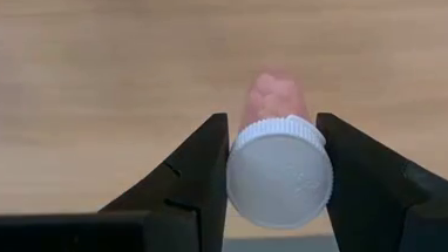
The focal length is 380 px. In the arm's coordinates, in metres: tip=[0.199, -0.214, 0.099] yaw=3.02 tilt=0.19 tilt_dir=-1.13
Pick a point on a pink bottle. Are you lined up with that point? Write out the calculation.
Pink bottle: at (277, 168)
Going straight down, the gripper lands at: (284, 137)
Offset right in the image ~ -0.002 m
Offset up in the image ~ -0.001 m
Image right, in the arm's axes = (cos(yaw), sin(yaw)) = (cos(3.02), sin(3.02)) = (-0.993, 0.121)
Image up, in the arm's axes = (-sin(yaw), cos(yaw)) = (-0.121, -0.993)
Move = offset right * image right + offset up * image up = -0.002 * (-0.993, 0.121) + (-0.001) * (-0.121, -0.993) = (0.002, 0.001) m
Goal = tip + move = (0.199, -0.214) + (0.002, 0.001) = (0.201, -0.213) m
Length of the move = sqrt(0.002**2 + 0.001**2) = 0.002 m
Lined up (within 0.02 m)? 0.002 < 0.02, so yes
